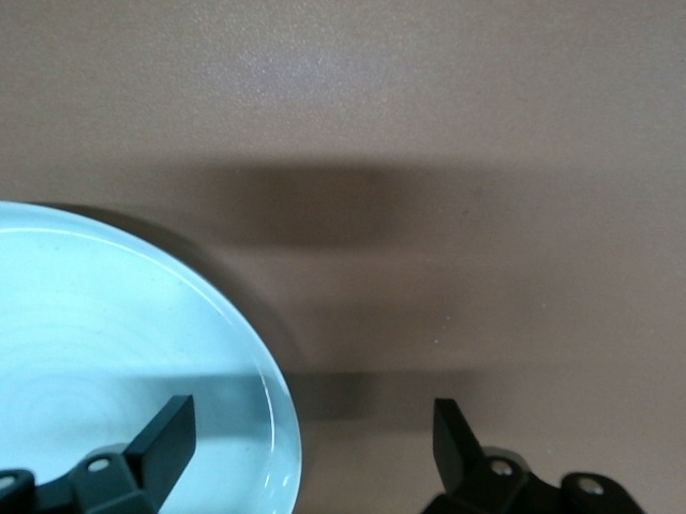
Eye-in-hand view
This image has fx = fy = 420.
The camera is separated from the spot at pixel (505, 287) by 159 mm.
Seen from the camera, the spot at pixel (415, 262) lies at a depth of 155 mm.
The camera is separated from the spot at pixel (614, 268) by 159 mm.
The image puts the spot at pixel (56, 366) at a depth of 157 mm.
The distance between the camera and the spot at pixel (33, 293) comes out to 148 mm.
